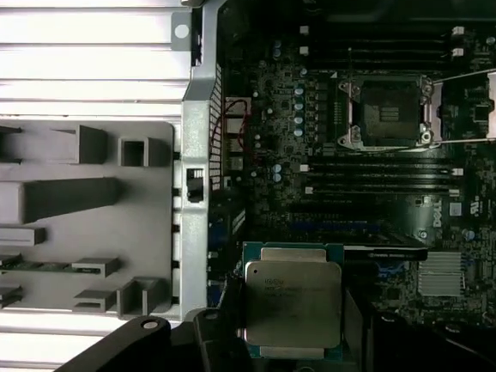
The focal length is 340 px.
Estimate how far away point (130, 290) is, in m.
0.35
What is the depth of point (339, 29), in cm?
34.1
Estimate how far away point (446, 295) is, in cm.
34.0
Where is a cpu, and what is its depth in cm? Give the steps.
Pixel: (292, 301)
Edges: (245, 300), (342, 301)
Span in the image = sqrt((342 - 245)**2 + (301 - 300)**2) = 97 px
Actual span ~ 4.2 cm
Distance = focal length * actual span / span in the image = 340 * 4.2 / 97 = 14.7 cm
